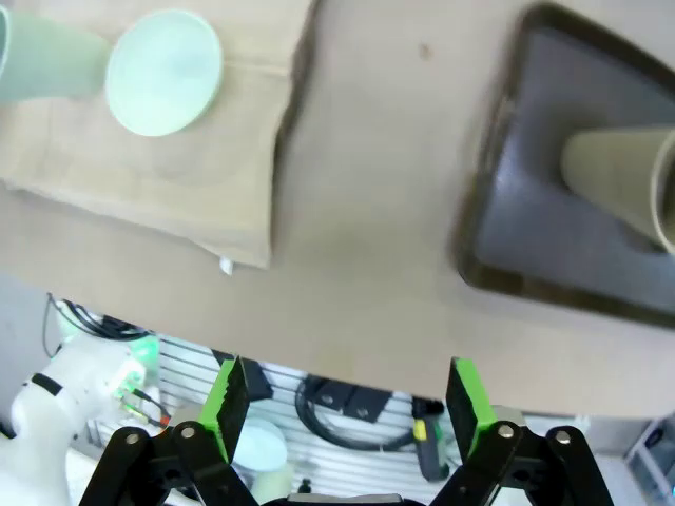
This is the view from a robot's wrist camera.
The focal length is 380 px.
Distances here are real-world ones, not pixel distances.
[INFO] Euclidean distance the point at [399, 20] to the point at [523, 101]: 13.6 cm
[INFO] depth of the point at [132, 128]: 28.7 cm
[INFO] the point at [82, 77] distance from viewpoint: 29.4 cm
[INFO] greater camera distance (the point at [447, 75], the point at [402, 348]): the point at [402, 348]
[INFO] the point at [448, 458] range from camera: 60.4 cm
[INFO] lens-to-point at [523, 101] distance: 30.5 cm
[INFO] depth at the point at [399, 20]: 29.4 cm
